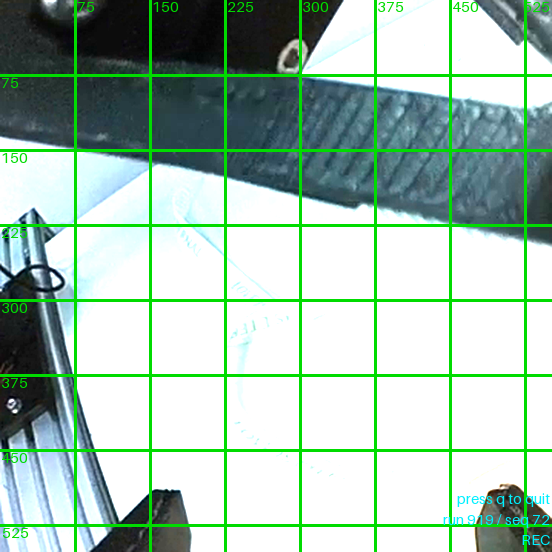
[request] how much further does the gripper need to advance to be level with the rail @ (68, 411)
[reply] About 8.8 in.
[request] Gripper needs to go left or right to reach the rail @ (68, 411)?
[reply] Left.
